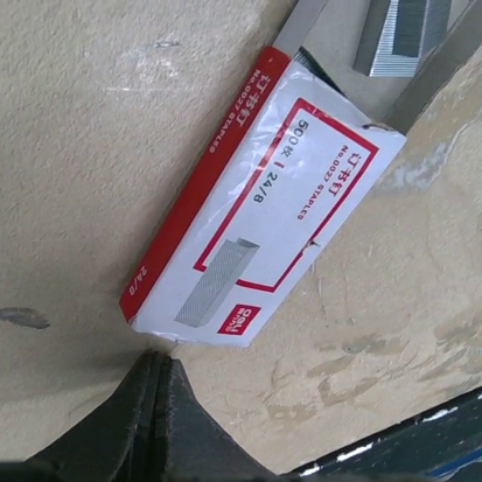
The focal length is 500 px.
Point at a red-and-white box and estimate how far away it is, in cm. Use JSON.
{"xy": [298, 156], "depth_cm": 10.6}
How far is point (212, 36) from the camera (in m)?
0.097
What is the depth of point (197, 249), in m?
0.112
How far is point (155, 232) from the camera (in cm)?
12.2
